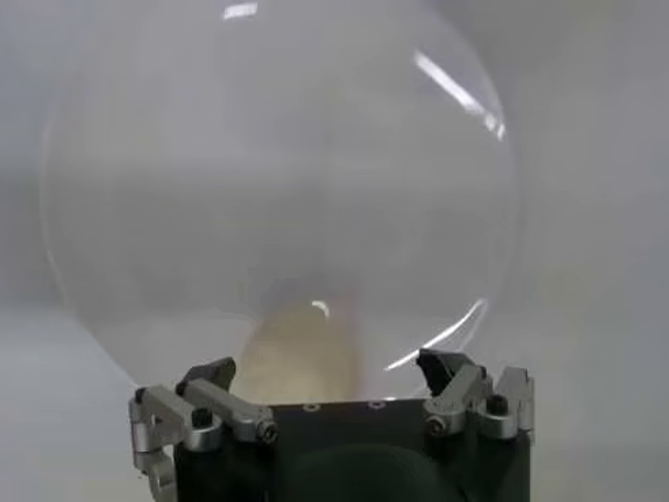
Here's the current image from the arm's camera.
Operator: If you measured straight from point (143, 169) to the baozi at (300, 358) with a ruler, what would you get? Give it in cm. Round it. Number only.
Robot: 17
Operator: The baozi at (300, 358) — depth? Give it in cm. Round it. Number only.
Robot: 32
Operator: Point (631, 268) and point (300, 311): which of them is farther from the lens?
Robot: point (631, 268)
Operator: Of point (300, 59) and point (540, 276), which is a longer way from the camera?
Robot: point (540, 276)
Operator: If you measured from the camera, would point (143, 169) or point (536, 148) be closer?
Robot: point (143, 169)
